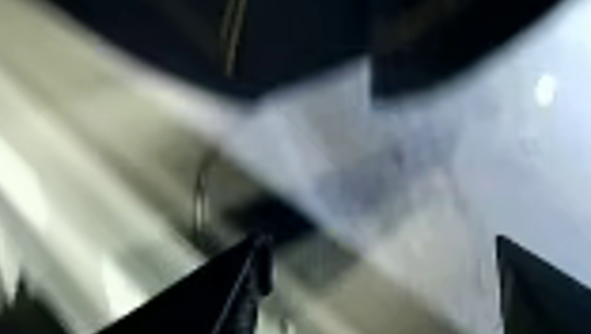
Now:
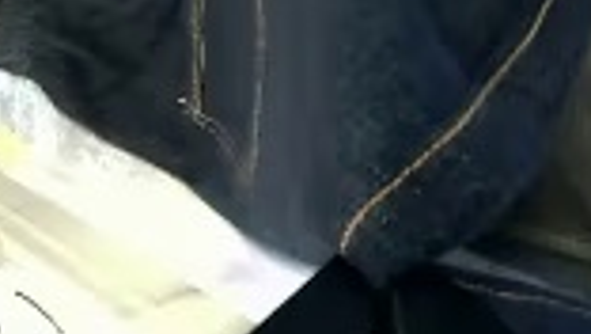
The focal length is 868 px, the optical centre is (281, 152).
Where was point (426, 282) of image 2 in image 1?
on the gripper
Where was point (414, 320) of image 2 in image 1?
on the gripper
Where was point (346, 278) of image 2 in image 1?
on the gripper
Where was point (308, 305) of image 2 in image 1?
on the gripper
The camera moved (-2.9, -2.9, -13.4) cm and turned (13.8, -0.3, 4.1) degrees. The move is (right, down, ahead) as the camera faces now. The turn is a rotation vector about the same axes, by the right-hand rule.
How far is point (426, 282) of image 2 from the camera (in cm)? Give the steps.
Match in image 1: it moves with the camera, so can't triangulate
Depth by eye ≈ 13.7 cm
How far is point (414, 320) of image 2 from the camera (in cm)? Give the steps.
Match in image 1: it moves with the camera, so can't triangulate
Depth by eye ≈ 12.6 cm
